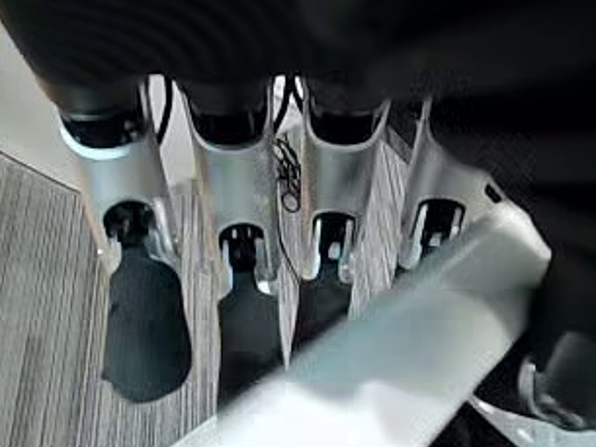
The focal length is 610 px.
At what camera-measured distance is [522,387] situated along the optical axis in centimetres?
10.9

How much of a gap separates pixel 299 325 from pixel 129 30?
0.290ft

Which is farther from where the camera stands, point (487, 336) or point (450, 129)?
point (487, 336)

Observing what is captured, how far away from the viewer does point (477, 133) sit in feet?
0.236

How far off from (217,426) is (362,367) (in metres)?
0.024

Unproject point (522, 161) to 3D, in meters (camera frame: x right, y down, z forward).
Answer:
(0.025, -0.007, 0.071)

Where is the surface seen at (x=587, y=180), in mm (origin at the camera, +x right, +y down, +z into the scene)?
(31, -4, 68)

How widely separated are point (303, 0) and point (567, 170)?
0.110 feet

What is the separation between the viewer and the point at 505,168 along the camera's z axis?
0.073 m

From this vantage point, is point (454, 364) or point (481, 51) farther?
point (454, 364)

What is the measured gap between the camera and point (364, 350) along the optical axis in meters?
0.097

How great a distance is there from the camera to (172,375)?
130 mm

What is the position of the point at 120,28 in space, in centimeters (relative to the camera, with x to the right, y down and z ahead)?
(-2.1, -2.2, 7.7)

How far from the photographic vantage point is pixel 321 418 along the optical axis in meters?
0.087

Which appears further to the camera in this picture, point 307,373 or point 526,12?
point 307,373

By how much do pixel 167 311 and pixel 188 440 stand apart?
0.046m

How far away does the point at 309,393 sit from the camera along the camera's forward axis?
0.293 ft

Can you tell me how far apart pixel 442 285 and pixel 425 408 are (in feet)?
0.081

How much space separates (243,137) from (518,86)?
0.071 m

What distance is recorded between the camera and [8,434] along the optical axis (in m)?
0.713

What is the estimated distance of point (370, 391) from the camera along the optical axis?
3.61 inches
